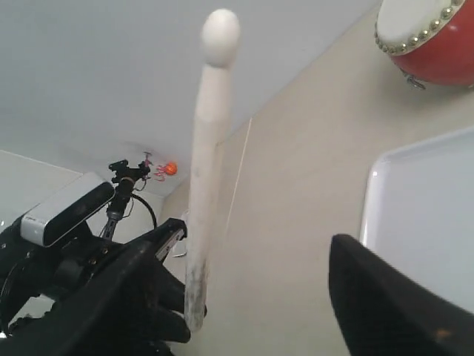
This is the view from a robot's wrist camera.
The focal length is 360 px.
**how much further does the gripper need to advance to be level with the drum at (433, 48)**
24.8 centimeters.

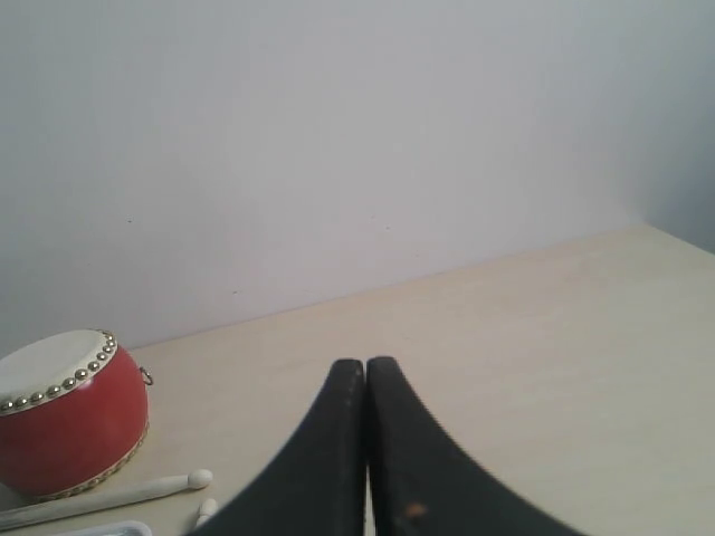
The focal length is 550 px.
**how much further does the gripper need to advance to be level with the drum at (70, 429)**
26.9 centimeters.

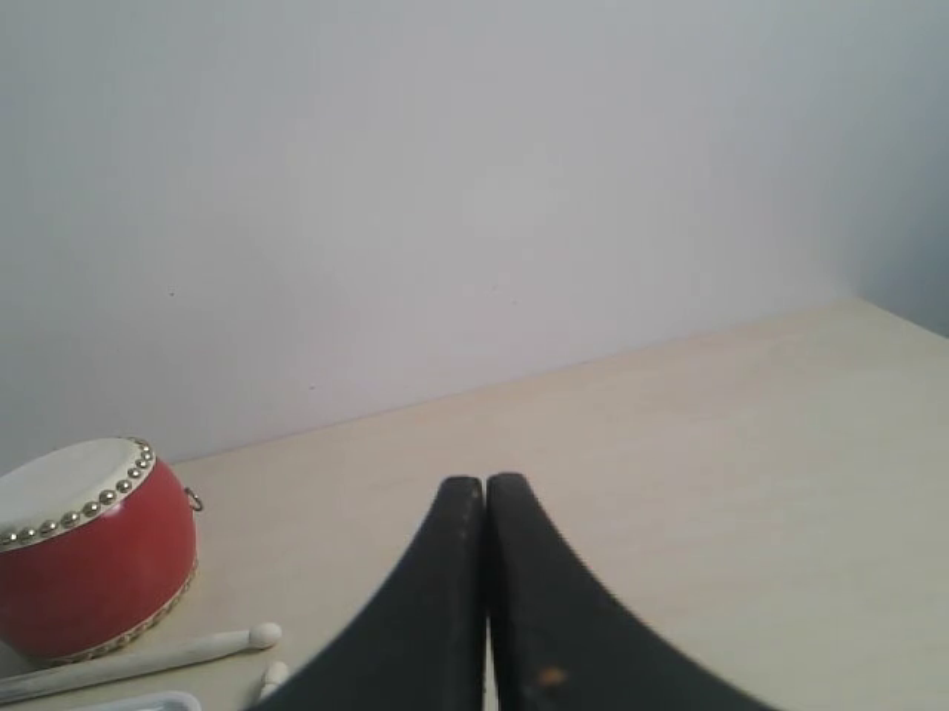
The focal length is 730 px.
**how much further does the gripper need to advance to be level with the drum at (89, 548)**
27.2 centimeters.

